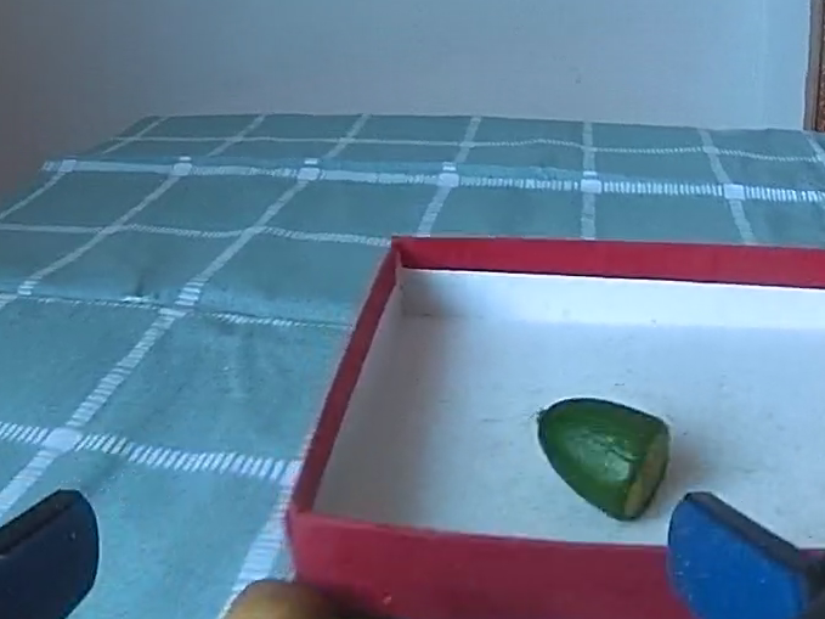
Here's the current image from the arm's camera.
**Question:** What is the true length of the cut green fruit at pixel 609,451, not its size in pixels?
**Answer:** About 0.042 m.

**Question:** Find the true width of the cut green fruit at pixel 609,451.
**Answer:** Somewhere near 0.029 m.

